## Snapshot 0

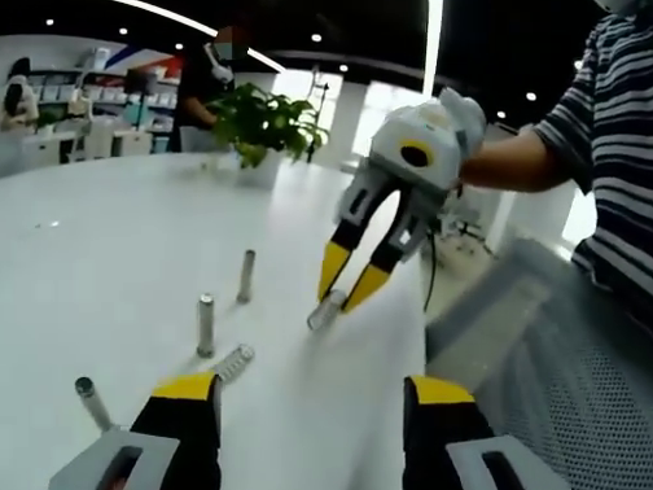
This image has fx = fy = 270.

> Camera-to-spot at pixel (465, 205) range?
401.1 centimetres
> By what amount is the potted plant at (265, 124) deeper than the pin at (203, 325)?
55.6 centimetres
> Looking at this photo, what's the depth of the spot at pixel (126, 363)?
15.8 centimetres
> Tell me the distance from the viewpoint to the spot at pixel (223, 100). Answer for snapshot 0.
73.3 centimetres
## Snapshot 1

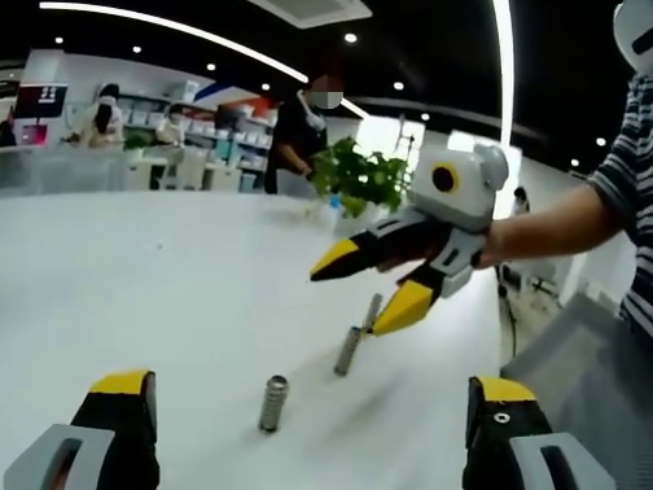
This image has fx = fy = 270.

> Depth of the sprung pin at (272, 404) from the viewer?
16.7 centimetres
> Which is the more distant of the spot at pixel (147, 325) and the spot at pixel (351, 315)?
the spot at pixel (351, 315)
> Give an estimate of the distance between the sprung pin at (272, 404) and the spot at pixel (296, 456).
5.0 centimetres
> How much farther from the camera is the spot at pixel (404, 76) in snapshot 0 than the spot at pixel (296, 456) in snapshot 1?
390.5 centimetres
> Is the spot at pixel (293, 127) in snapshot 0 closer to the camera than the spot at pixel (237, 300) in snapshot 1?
no
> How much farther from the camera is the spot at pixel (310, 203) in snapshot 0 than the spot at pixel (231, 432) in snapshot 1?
63.1 centimetres
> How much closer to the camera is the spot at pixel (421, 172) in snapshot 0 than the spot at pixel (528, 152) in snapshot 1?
337.3 centimetres
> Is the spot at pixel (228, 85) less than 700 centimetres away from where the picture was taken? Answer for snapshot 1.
yes
